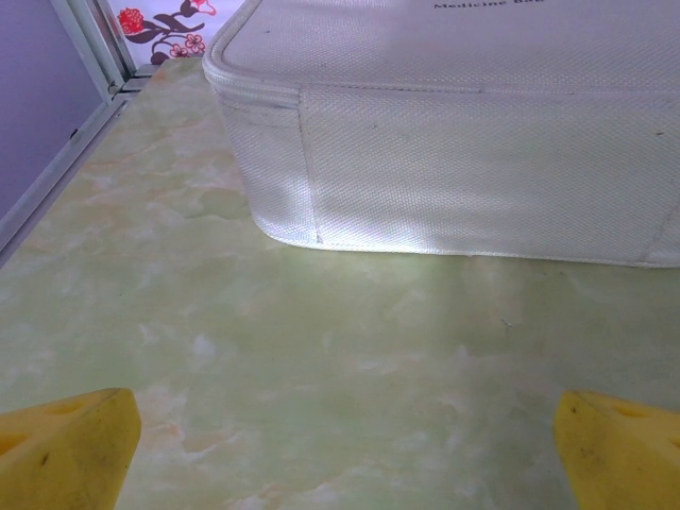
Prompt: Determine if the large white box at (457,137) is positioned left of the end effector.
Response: no

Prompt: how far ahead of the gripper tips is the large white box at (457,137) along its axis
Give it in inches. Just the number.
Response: 3.8

